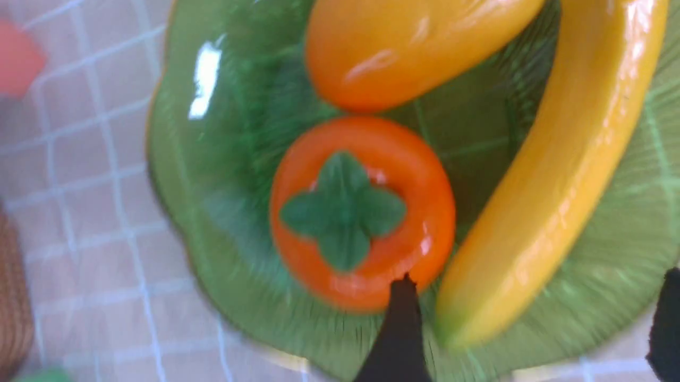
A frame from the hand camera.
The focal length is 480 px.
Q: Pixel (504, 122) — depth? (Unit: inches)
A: 9.2 inches
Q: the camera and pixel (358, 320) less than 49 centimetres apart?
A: Yes
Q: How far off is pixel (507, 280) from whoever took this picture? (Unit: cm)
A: 19.3 centimetres
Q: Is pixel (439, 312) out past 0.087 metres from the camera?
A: Yes
